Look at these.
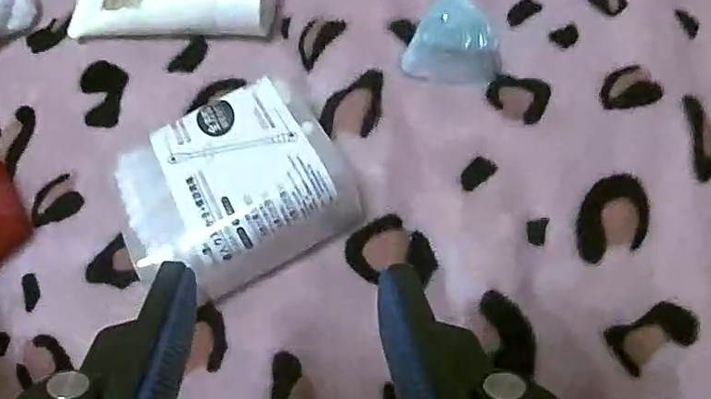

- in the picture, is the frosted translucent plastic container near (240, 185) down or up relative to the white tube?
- Down.
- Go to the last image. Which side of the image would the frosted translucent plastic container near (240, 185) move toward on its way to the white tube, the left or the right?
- Left.
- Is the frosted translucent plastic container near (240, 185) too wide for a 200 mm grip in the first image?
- No.
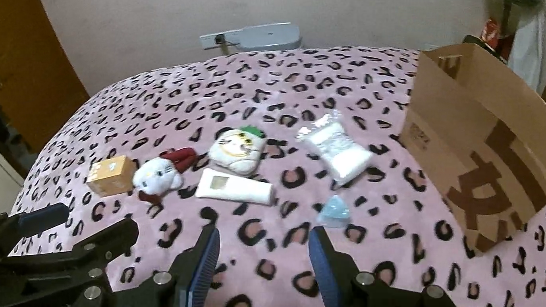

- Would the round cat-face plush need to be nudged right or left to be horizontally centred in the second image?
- Right.
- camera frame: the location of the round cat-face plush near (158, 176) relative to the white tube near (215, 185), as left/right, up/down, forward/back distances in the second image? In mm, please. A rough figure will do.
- Left 88 mm / up 12 mm / forward 5 mm.
